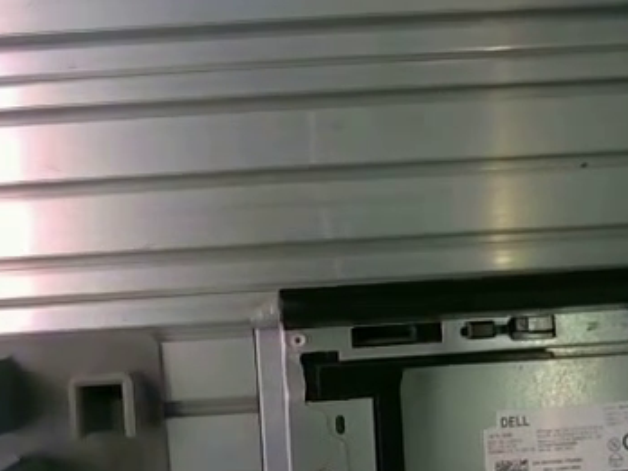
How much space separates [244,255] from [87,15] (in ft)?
0.503

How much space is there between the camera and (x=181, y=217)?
0.376m

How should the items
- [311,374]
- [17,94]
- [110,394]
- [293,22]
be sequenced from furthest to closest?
[293,22], [17,94], [110,394], [311,374]

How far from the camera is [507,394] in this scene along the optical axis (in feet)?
0.729

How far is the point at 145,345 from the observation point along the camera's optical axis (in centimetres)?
35.9

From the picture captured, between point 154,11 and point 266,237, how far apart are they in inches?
5.30

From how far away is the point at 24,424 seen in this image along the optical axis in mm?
343

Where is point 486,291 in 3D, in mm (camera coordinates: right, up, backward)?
(49, -17, -214)

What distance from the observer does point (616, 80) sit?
417 mm

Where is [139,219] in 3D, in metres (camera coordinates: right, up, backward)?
(-0.092, 0.009, -0.373)

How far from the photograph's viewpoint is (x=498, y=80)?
0.408 meters

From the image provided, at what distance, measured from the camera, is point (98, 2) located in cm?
38.5

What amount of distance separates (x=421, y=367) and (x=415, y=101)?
21.4cm

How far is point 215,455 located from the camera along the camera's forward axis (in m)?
0.360

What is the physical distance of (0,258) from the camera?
0.360m

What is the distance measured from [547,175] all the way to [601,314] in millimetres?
197

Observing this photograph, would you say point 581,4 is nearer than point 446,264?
No

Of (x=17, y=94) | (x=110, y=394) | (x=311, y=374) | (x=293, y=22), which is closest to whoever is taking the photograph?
(x=311, y=374)

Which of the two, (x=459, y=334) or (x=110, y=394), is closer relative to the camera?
(x=459, y=334)

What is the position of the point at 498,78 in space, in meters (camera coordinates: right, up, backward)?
(0.097, 0.082, -0.408)

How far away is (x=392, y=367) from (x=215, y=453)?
0.600ft
